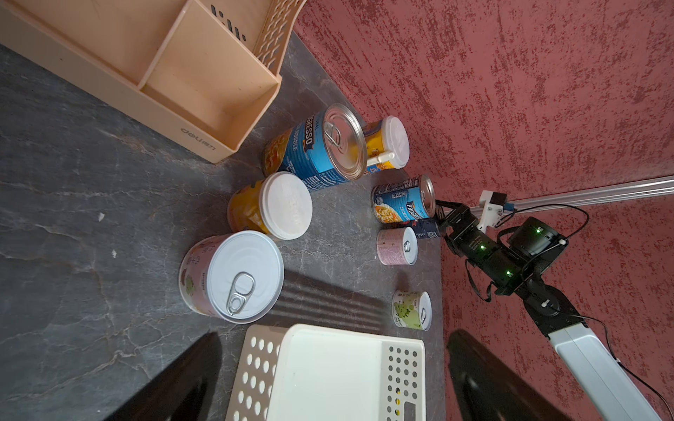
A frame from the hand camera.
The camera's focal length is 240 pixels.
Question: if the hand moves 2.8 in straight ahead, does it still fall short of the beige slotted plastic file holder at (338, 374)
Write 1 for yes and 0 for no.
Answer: 1

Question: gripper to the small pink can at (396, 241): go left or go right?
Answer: right

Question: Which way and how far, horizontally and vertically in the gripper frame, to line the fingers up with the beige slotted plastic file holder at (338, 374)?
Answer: 0.6 cm to the right / 28.9 cm down

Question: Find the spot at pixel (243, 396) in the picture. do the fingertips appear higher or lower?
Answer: higher

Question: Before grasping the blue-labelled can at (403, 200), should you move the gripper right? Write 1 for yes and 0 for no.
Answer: 1

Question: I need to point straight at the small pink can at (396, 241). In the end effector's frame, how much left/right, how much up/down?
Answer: 12.9 cm to the right / 19.0 cm down

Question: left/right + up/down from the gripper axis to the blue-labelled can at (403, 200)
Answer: 14.1 cm to the right / 11.5 cm down

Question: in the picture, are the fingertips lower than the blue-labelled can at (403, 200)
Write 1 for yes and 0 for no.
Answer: 1

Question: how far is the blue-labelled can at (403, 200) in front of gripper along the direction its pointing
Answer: 37.3 cm

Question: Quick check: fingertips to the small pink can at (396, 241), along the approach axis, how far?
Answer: 34.6 cm

